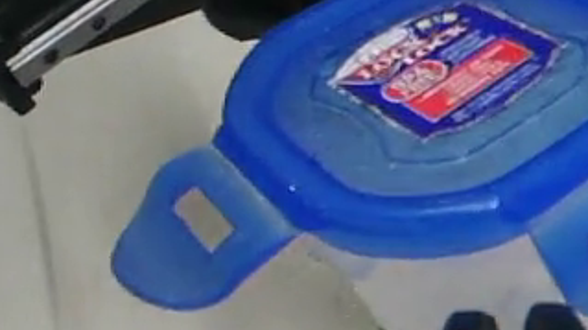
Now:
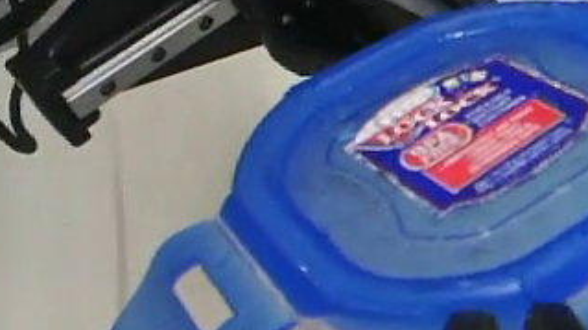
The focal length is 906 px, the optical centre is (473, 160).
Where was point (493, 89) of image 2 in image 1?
[463, 29]
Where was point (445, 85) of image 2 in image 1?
[418, 26]
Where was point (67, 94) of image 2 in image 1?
[10, 63]
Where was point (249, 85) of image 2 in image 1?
[148, 62]
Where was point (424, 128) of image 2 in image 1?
[402, 64]
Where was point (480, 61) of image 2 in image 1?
[449, 5]
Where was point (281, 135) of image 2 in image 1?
[262, 80]
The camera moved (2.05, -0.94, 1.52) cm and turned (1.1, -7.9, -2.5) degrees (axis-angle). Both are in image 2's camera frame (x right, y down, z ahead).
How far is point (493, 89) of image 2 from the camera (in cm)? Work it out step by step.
Same point in image 1: (463, 29)
Lens distortion: small
Without the rotation = (463, 29) rotated by (-1.1, 7.9, 2.5) degrees = (594, 48)
Shift in x = 594 - 493 = 101 px
Pixels from centre = 594 - 473 = 121 px
Depth = (focal length × move right - pixels from centre × move ahead) / shift = (906 × 2.05 - 121 × 1.52) / 101 = (1857.3 - 183.92) / 101 = 1673.38 / 101 = 16.6 cm
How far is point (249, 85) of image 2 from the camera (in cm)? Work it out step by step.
Same point in image 1: (148, 62)
Lens distortion: small
Without the rotation = (148, 62) rotated by (-1.1, 7.9, 2.5) degrees = (288, 72)
Shift in x = 288 - 249 = 39 px
Pixels from centre = 288 - 473 = -185 px
Depth = (focal length × move right - pixels from centre × move ahead) / shift = (906 × 2.05 - (-185) × 1.52) / 39 = (1857.3 - (-281.2)) / 39 = 2138.5 / 39 = 54.8 cm
